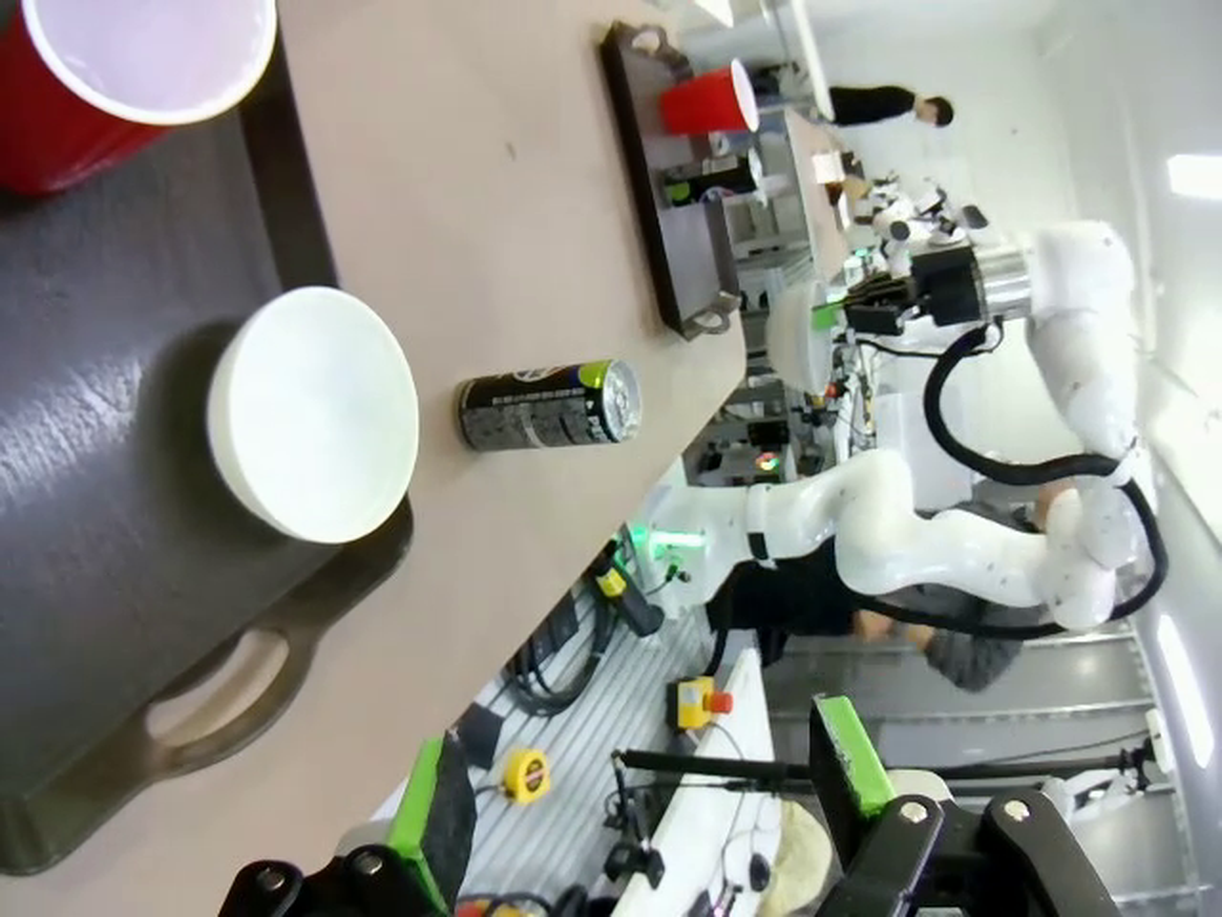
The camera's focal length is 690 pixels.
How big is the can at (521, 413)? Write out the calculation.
True size ~ 12.3 cm
Edge pixels: (456, 422), (640, 397)
Size in the image = sqrt((640 - 456)**2 + (422 - 397)**2) = 186 px
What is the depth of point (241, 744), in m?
0.27
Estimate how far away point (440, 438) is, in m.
0.45
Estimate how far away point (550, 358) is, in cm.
57.0
